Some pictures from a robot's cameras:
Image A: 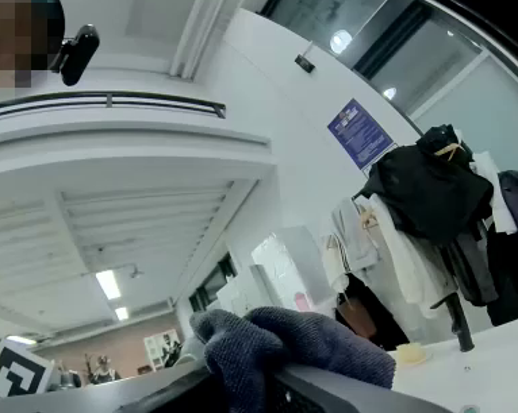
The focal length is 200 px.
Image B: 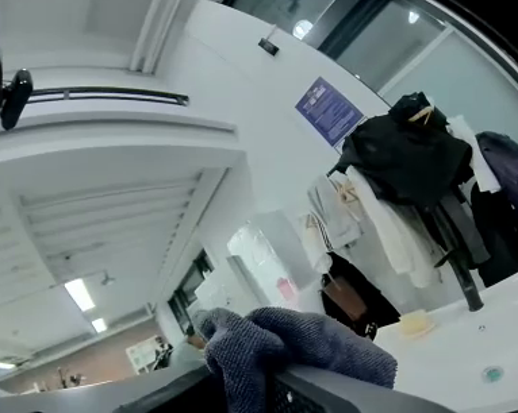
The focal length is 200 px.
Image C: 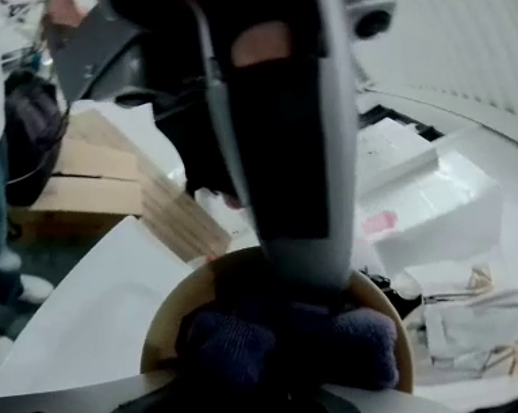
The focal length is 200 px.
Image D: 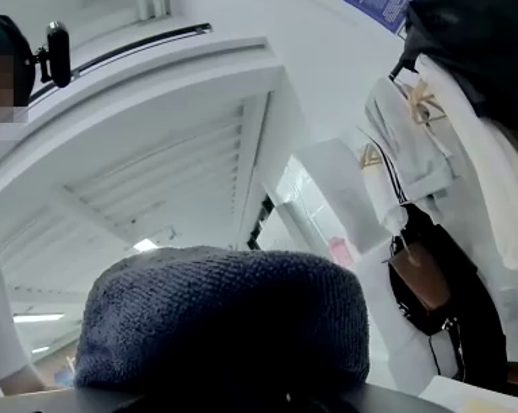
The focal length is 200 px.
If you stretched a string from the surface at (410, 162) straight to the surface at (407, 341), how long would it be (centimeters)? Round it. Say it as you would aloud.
Eighty-one centimetres
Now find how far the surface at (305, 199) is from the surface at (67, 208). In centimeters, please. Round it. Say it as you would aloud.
One hundred eighty-seven centimetres
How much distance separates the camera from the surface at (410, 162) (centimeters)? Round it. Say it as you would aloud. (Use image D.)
Sixty centimetres
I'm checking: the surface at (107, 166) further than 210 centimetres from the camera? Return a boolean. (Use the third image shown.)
False
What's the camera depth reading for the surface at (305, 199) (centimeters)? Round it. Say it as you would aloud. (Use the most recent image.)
One hundred twenty-two centimetres
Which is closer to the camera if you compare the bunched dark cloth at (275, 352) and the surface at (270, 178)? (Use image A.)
The bunched dark cloth at (275, 352)
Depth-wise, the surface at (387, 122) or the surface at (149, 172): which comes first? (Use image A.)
The surface at (387, 122)
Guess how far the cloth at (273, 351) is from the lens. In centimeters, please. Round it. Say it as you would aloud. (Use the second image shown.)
Seven centimetres
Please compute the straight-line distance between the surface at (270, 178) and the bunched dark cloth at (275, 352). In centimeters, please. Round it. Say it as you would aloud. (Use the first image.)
Two hundred eleven centimetres
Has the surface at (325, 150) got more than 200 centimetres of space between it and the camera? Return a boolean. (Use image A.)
False
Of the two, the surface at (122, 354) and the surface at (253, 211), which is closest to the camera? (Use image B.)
The surface at (253, 211)
